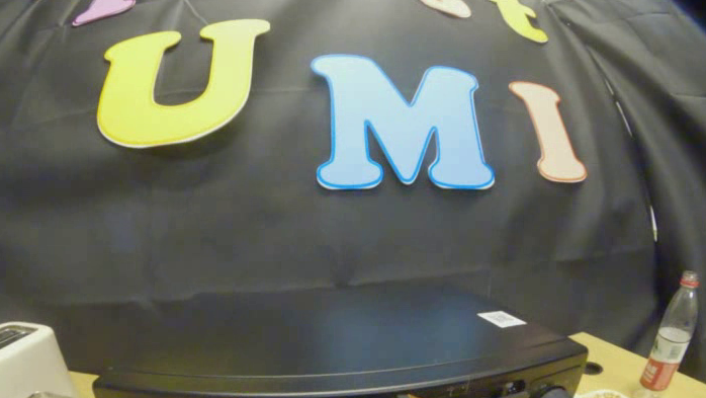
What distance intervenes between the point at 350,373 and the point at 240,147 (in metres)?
0.45

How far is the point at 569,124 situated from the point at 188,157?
933mm

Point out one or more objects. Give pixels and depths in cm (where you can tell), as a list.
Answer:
- plastic bottle (668, 349)
- black electric oven (334, 349): 20.4 cm

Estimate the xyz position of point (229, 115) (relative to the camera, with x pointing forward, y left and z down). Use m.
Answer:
(0.515, 0.205, -0.170)

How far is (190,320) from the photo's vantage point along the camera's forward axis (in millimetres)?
256

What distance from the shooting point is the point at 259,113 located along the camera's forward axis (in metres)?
0.54

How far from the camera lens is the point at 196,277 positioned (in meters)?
0.47

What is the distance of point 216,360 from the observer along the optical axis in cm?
17.9

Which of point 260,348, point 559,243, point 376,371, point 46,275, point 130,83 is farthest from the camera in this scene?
point 559,243

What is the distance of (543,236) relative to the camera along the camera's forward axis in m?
0.62

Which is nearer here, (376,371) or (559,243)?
(376,371)

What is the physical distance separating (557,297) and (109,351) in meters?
0.94

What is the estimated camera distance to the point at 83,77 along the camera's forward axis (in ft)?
1.52

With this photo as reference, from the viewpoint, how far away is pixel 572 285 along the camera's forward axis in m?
0.62

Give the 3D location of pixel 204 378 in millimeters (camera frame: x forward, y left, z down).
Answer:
(150, 88, 119)

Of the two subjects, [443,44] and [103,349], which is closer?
[103,349]

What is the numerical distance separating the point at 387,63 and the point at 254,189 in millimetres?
406

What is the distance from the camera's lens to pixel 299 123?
55.0cm
